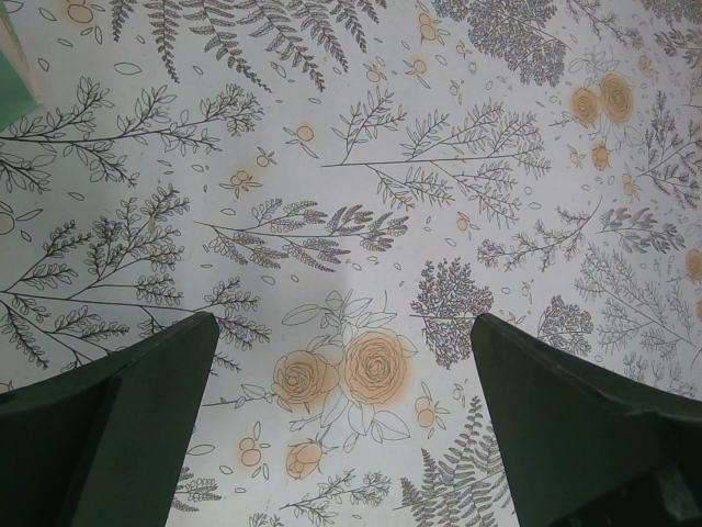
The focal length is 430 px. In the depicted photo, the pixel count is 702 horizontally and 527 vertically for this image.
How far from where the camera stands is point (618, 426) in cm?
7.0

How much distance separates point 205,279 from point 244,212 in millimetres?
36

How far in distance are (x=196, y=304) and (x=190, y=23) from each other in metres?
0.131

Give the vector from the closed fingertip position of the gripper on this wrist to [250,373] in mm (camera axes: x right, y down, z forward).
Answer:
(-44, 30, 50)

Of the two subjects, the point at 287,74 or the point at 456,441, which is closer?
the point at 287,74

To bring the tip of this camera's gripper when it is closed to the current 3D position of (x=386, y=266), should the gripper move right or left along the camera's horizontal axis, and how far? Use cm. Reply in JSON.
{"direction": "right", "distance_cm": 2.2}

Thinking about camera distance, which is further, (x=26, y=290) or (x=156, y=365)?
(x=26, y=290)

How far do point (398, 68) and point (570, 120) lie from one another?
14.5 centimetres

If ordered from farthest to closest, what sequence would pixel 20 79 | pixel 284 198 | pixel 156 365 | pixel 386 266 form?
1. pixel 386 266
2. pixel 284 198
3. pixel 20 79
4. pixel 156 365

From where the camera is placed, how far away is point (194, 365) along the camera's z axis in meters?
0.130

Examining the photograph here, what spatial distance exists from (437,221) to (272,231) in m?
0.098

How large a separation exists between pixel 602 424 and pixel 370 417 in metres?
0.162

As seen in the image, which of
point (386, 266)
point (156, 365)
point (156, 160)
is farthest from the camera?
point (386, 266)

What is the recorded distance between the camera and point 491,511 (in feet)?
0.832

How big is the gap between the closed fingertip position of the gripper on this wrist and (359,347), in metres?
0.078

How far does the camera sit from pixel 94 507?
0.263 ft

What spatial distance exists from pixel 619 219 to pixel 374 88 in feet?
0.719

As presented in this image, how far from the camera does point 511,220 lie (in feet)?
0.902

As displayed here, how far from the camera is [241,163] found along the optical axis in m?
0.203

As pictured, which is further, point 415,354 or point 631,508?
point 415,354

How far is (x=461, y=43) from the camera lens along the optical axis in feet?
0.873

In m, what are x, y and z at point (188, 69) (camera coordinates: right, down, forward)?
(-0.076, -0.092, 0.195)

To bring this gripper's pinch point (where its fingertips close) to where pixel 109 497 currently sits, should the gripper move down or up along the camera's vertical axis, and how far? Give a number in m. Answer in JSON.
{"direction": "down", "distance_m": 0.027}

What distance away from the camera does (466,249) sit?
258 mm

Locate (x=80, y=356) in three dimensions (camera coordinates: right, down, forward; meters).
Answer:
(-0.110, 0.035, 0.170)

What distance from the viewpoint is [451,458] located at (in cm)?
24.4

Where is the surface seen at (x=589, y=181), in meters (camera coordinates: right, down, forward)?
(0.173, -0.065, 0.311)
